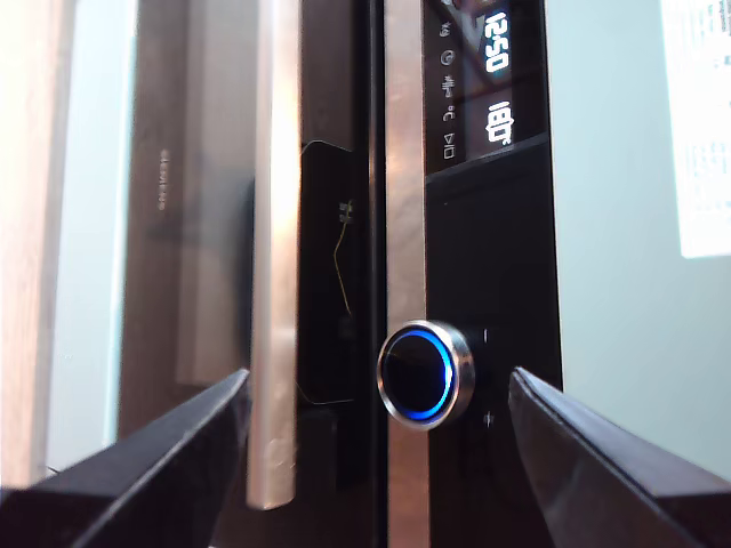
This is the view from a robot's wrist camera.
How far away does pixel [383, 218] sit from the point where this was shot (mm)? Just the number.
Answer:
313
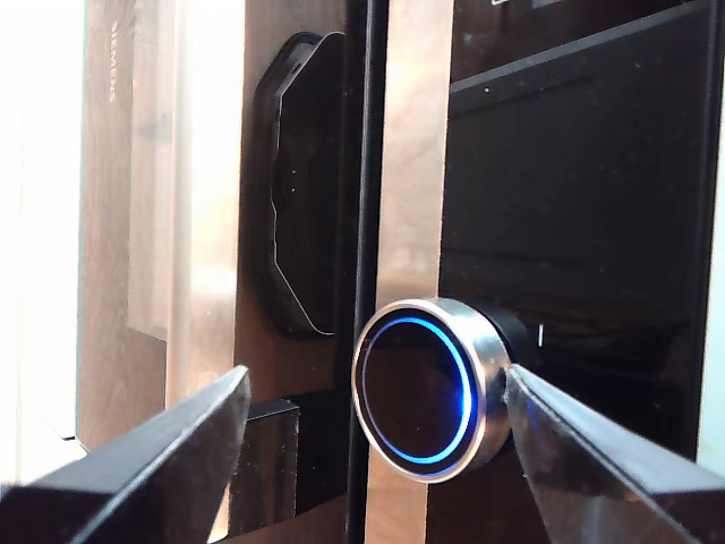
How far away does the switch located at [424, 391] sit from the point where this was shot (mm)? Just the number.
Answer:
151
